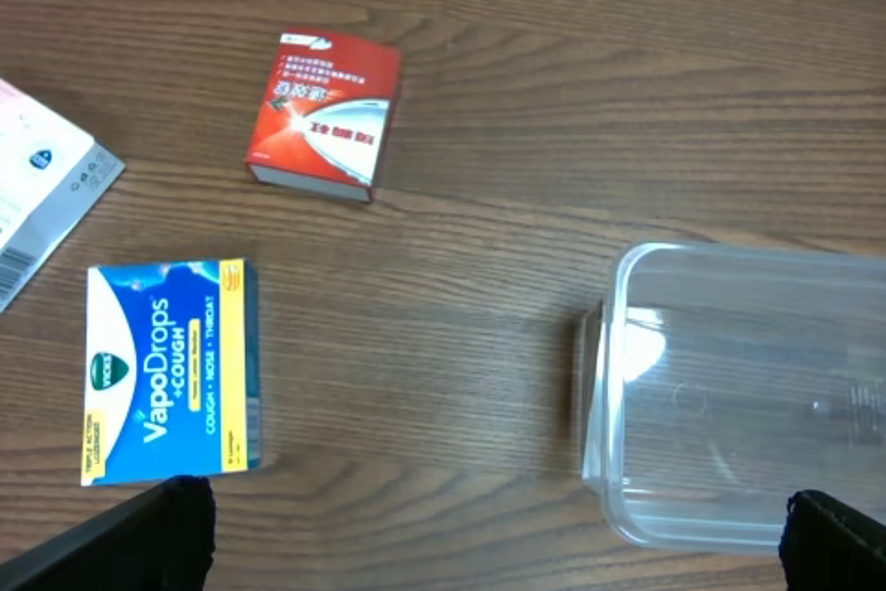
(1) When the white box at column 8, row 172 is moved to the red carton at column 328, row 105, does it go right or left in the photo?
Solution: right
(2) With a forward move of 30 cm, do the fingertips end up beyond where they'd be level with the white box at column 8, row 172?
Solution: yep
